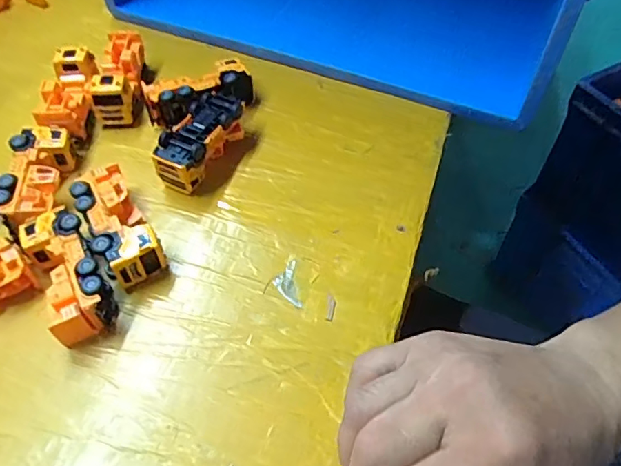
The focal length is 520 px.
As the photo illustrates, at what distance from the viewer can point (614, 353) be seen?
255mm

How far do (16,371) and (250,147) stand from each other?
0.267 metres

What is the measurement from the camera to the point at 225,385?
1.162 feet

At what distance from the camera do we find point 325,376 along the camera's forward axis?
1.170 feet

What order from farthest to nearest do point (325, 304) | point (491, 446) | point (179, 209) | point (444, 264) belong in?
1. point (444, 264)
2. point (179, 209)
3. point (325, 304)
4. point (491, 446)

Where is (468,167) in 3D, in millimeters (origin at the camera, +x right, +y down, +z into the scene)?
(391, -163, 1280)

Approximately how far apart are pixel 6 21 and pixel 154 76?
0.218 m

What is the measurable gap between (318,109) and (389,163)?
0.102 meters

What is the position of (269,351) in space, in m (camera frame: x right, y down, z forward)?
(-0.029, 0.084, 0.368)

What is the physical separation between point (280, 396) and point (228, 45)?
41.1cm

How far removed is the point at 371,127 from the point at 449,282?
92.3 cm

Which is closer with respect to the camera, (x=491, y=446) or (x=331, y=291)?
(x=491, y=446)

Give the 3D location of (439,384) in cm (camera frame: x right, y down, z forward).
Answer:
(5.4, 6.4, 21.7)

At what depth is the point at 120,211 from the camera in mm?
414

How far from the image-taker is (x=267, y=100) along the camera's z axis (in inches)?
21.26

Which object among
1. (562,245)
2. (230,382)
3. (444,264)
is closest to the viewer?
(230,382)

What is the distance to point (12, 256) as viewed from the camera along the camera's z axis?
0.379 meters

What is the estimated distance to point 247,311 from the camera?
0.387 metres

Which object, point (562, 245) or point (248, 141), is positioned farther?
point (562, 245)

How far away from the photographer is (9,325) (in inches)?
14.92

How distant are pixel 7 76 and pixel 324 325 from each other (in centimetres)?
45.3

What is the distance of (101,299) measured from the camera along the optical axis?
1.181 feet

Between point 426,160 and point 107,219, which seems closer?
point 107,219
